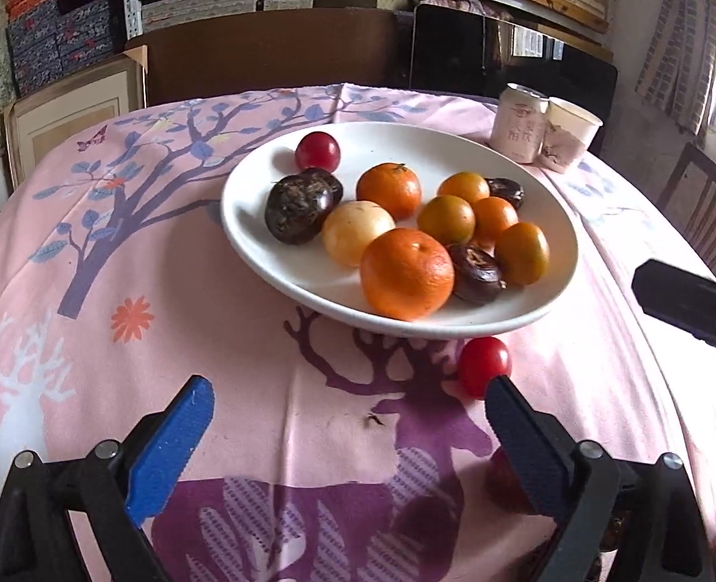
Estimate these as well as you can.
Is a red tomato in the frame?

Yes.

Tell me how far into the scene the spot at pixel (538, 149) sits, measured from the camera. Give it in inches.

13.7 inches.

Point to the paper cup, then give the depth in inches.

(570, 135), 12.2 inches

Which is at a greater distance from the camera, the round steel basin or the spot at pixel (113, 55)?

I can't tell, because I don't see any round steel basin.

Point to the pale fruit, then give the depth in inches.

(357, 232), 7.2 inches

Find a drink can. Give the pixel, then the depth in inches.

(519, 125), 12.6 inches

